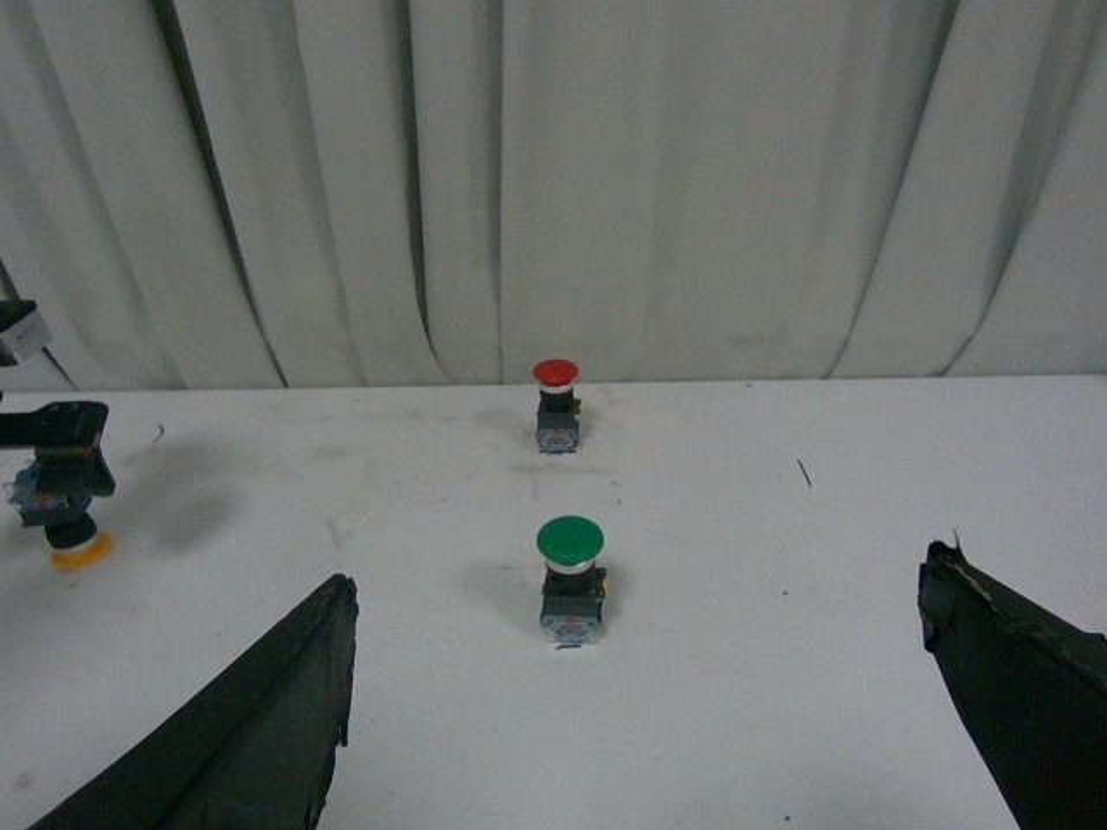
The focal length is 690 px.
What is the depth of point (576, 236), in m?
0.600
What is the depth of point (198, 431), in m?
0.647
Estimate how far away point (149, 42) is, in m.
0.527
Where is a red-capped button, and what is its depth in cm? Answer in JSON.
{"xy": [550, 372], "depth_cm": 56.9}
